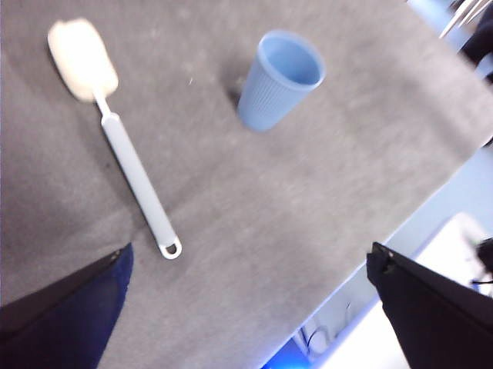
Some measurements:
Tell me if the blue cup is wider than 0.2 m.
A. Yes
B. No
B
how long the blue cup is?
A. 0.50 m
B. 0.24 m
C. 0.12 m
C
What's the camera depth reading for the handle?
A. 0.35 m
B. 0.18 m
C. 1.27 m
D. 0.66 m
A
